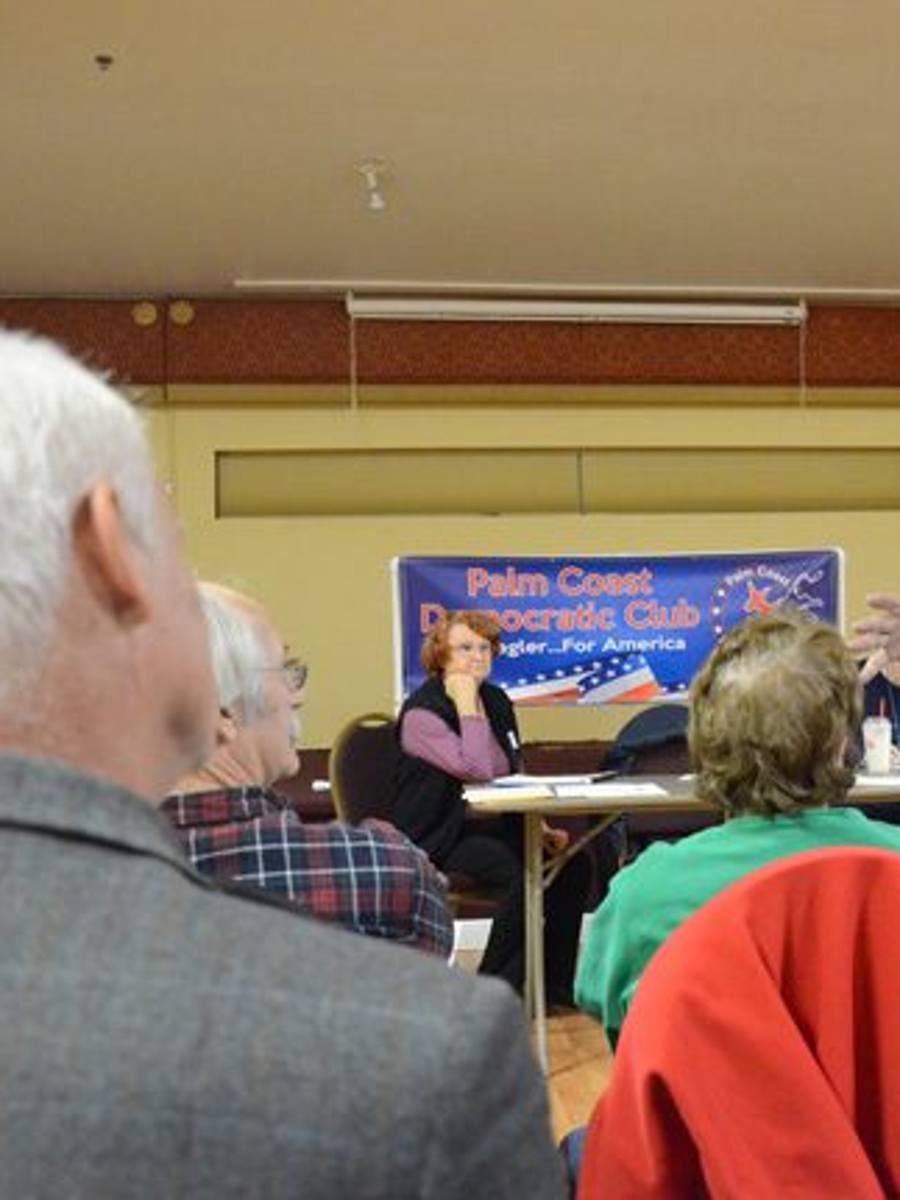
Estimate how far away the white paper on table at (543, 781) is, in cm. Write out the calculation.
Opposite edges: (490, 782), (609, 779)
Real span ≈ 37.7 cm
Span in the image = sqrt((609 - 490)^2 + (782 - 779)^2) = 119 px
Focal length ≈ 1390 px
Depth = focal length * real span / span in the image = 1390 * 37.7 / 119 = 440.4 cm
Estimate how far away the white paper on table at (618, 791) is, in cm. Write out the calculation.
Opposite edges: (553, 792), (665, 788)
Real span ≈ 32.5 cm
Span in the image = sqrt((665 - 553)^2 + (792 - 788)^2) = 112 px
Depth = focal length * real span / span in the image = 1390 * 32.5 / 112 = 403.3 cm
